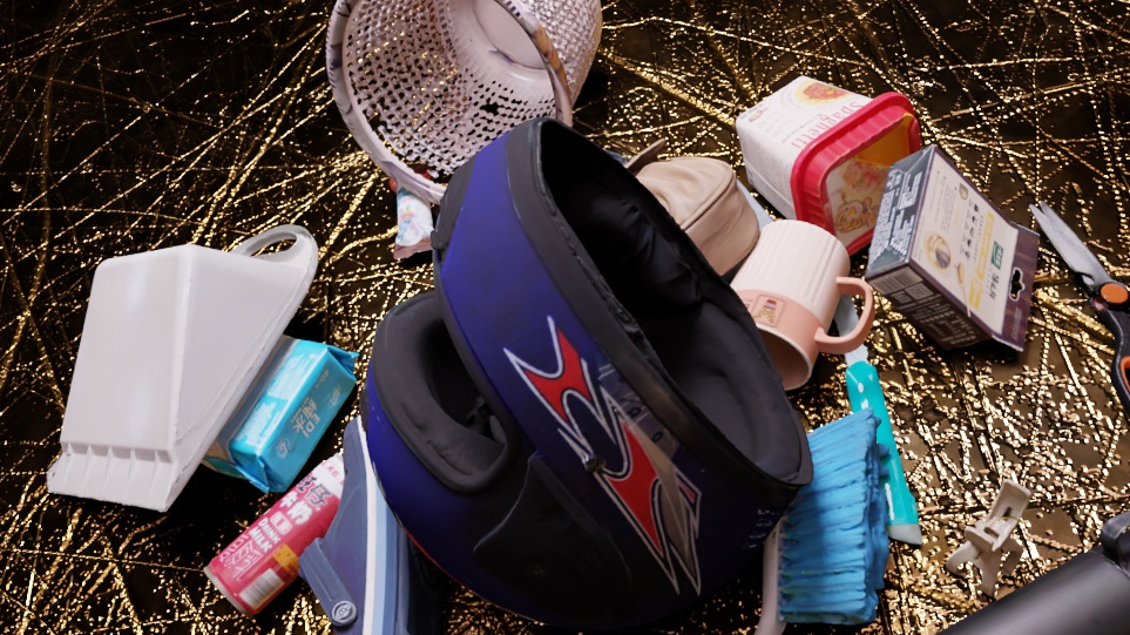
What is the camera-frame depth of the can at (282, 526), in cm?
82.6
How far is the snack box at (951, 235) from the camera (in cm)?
80.5
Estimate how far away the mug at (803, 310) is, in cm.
81.3
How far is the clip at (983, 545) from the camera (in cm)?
68.4
